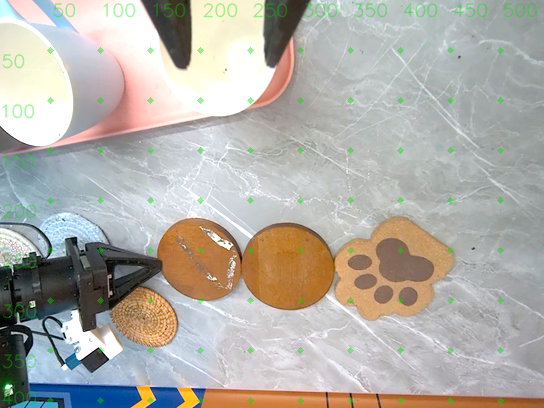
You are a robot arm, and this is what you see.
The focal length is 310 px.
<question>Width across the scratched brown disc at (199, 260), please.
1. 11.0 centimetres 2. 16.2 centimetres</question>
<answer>1. 11.0 centimetres</answer>
